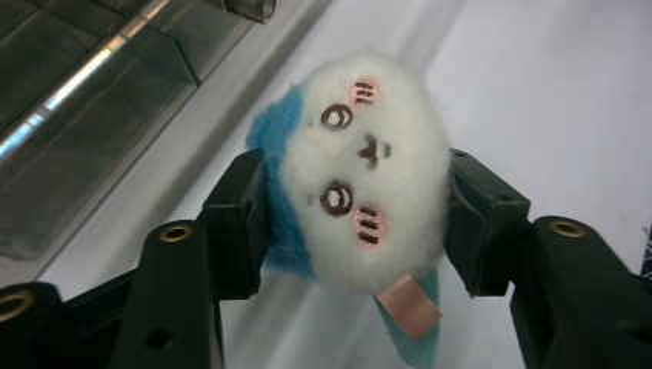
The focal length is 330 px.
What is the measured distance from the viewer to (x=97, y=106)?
0.471ft

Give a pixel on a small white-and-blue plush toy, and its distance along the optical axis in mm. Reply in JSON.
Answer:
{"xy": [362, 168], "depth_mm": 71}

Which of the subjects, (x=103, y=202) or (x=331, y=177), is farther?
(x=103, y=202)

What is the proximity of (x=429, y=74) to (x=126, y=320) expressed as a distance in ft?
0.588

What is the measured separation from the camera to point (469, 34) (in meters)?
0.194

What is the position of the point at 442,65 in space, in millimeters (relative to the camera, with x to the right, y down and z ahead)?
(65, -67, 186)

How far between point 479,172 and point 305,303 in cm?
9.1

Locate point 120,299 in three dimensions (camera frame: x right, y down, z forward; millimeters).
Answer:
(-41, 23, 66)

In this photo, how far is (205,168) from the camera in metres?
0.166

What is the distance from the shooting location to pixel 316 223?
0.240 ft

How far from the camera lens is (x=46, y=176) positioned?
138mm

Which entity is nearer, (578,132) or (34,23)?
(34,23)

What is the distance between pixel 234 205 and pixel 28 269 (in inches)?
5.63

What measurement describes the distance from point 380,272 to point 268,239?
30 millimetres

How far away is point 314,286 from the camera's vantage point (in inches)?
5.58

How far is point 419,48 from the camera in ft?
0.628

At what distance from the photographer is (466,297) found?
0.138 m

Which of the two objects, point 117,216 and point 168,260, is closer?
point 168,260
